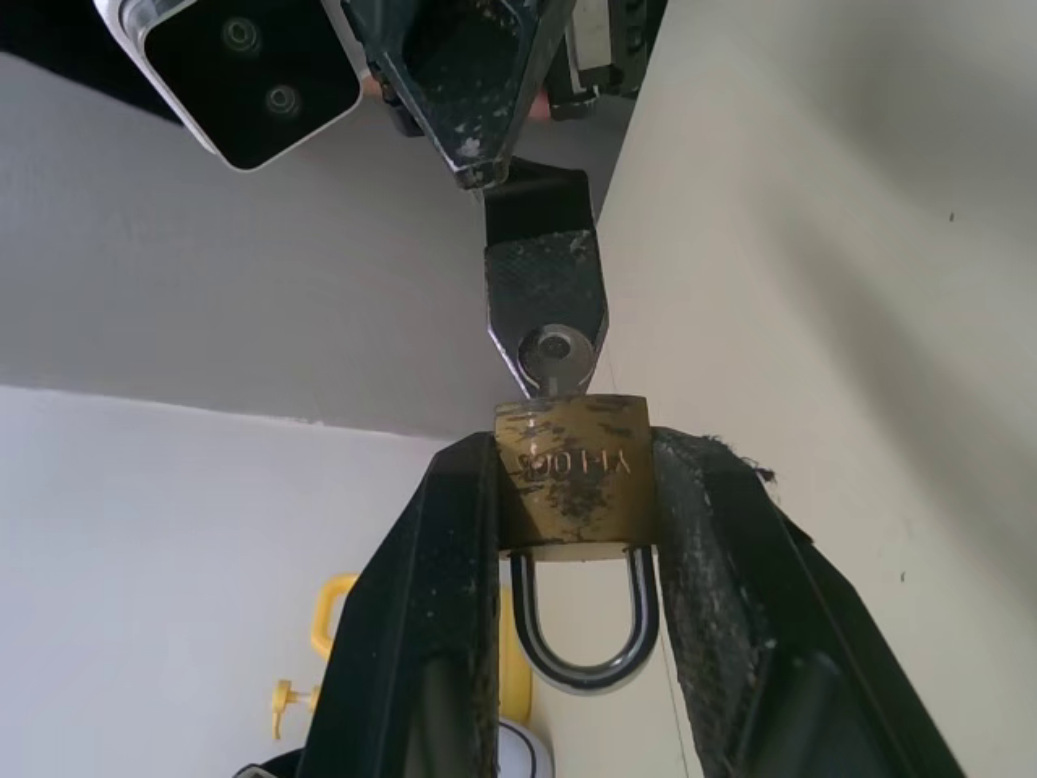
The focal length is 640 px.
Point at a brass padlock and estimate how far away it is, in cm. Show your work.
Position in the image: (577, 493)
Endpoints: (574, 396), (584, 692)
Size in pixels = sqrt((584 - 574)^2 + (692 - 396)^2) = 296 px
Physical size ≈ 4.5 cm
Distance from the camera = focal length * physical size / size in pixels = 640 * 4.5 / 296 = 9.7 cm
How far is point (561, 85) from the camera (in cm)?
13.2
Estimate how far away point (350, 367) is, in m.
0.831
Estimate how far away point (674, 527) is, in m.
0.084
